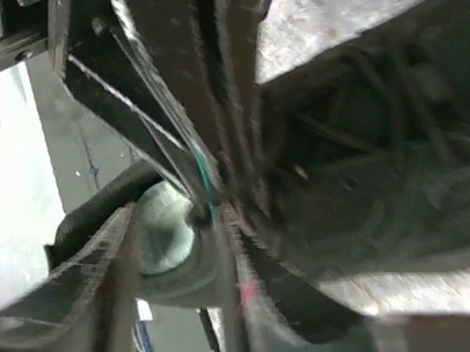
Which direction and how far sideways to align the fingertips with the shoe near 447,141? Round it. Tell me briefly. Maybe 8 cm right.
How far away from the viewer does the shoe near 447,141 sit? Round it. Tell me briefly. It's about 16 cm away.
